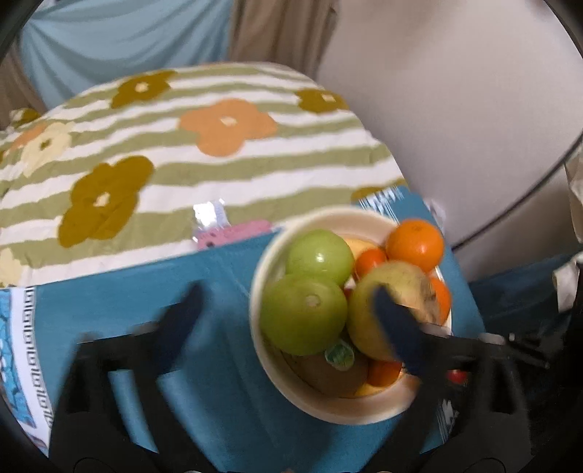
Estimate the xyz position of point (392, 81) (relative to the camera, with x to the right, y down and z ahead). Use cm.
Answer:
(41.4, -57.3, 70.0)

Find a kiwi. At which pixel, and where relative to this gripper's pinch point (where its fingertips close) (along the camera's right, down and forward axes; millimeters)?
(328,375), offset (26, 67, -7)

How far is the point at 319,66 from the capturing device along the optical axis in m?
1.04

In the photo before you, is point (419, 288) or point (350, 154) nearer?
point (419, 288)

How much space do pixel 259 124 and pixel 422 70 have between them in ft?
2.06

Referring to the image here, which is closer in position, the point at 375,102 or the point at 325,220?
the point at 325,220

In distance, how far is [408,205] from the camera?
0.932 ft

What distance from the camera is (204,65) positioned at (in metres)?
0.77

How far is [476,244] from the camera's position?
1.884 feet

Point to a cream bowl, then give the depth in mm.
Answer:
[350, 411], 121 mm

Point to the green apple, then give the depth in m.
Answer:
[302,317], 0.116 m

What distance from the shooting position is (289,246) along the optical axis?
0.584 ft

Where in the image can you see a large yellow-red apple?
(392, 291)

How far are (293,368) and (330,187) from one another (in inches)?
17.23

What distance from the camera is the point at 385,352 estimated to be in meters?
0.11

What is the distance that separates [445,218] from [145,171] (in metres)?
0.94

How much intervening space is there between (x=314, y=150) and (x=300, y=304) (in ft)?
1.76

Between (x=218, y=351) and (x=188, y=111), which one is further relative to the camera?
(x=188, y=111)

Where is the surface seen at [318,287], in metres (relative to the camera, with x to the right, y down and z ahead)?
(0.017, 0.037, 0.127)

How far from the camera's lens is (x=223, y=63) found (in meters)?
0.79

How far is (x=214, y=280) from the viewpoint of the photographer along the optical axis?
0.609 ft
